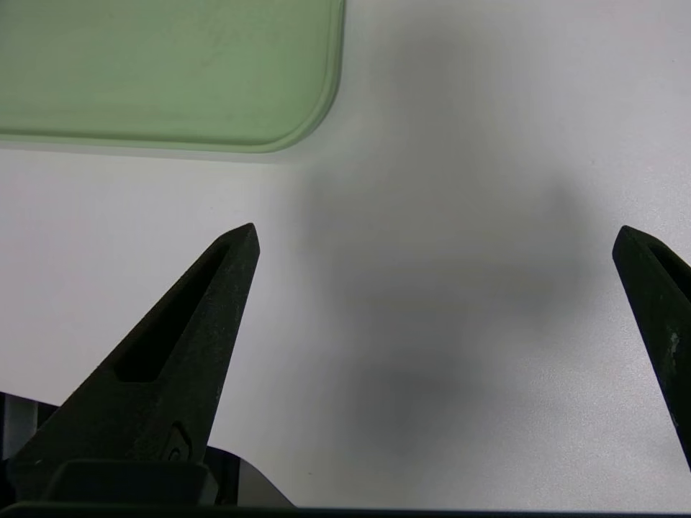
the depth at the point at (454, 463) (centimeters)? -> It's 19.1 cm away.
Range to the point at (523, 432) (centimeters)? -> It's 18.0 cm away.
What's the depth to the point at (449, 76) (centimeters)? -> The depth is 18.2 cm.
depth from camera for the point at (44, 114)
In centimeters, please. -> It's roughly 25.9 cm from the lens.
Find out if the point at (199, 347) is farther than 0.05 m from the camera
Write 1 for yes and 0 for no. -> 1
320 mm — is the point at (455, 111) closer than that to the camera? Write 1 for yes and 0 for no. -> 1
